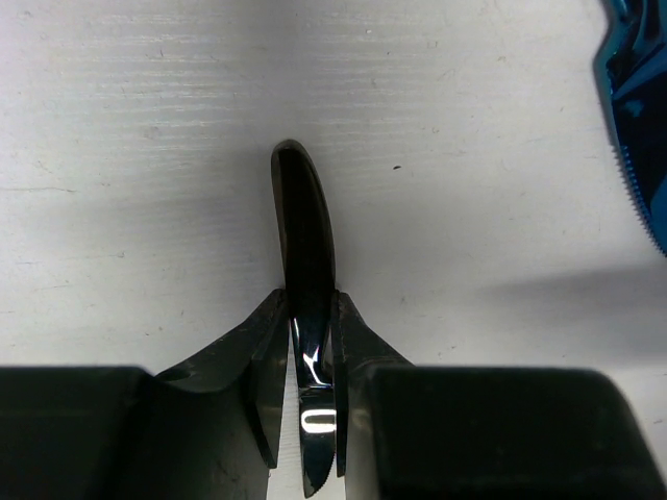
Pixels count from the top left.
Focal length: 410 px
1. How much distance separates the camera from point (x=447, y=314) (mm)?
166 mm from the camera.
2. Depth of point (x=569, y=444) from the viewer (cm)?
It's 3.1 cm away.
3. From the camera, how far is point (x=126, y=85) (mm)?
It's about 102 mm away.
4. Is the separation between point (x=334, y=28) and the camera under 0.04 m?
no
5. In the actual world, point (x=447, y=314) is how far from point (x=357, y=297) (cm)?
I get 4.0 cm.
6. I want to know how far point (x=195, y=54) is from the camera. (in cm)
That's 10.0 cm.
